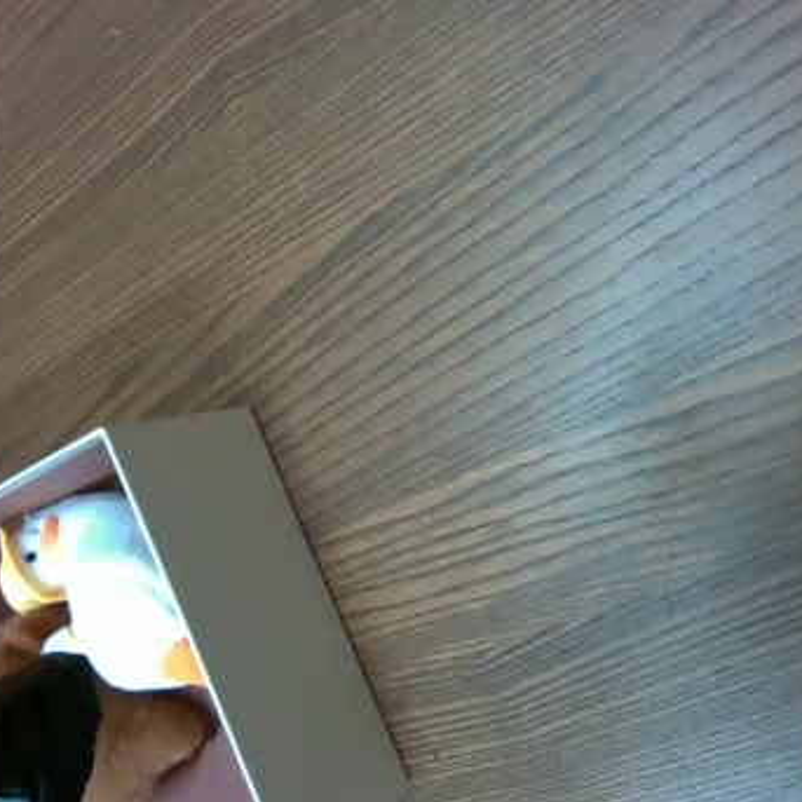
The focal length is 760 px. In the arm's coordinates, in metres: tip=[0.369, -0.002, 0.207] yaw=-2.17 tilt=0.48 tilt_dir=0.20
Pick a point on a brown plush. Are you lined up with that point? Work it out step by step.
Brown plush: at (153, 728)
Going straight down, the gripper lands at: (642, 456)
Offset right in the picture ≈ -0.220 m
Offset up in the picture ≈ -0.139 m
Picture right, in the arm's axes = (cos(yaw), sin(yaw)) = (cos(-2.17), sin(-2.17)) = (-0.564, -0.826)
Picture up, in the arm's axes = (-sin(yaw), cos(yaw)) = (0.826, -0.564)
Move = offset right × picture right + offset up × picture up = -0.220 × (-0.564, -0.826) + (-0.139) × (0.826, -0.564) = (0.009, 0.260) m
New position = tip + move = (0.369, -0.002) + (0.009, 0.260) = (0.378, 0.258) m
Length of the move = √(0.009² + 0.260²) = 0.260 m
Lined up (within 0.02 m)? 0.260 ≥ 0.02, so no
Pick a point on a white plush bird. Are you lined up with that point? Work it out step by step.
White plush bird: at (73, 549)
Going straight down, the gripper lands at: (642, 456)
Offset right in the picture ≈ -0.242 m
Offset up in the picture ≈ -0.049 m
Picture right, in the arm's axes = (cos(yaw), sin(yaw)) = (cos(-2.17), sin(-2.17)) = (-0.564, -0.826)
Picture up, in the arm's axes = (-sin(yaw), cos(yaw)) = (0.826, -0.564)
Move = offset right × picture right + offset up × picture up = -0.242 × (-0.564, -0.826) + (-0.049) × (0.826, -0.564) = (0.096, 0.228) m
New position = tip + move = (0.369, -0.002) + (0.096, 0.228) = (0.465, 0.226) m
Length of the move = √(0.096² + 0.228²) = 0.247 m
Lined up (within 0.02 m)? 0.247 ≥ 0.02, so no
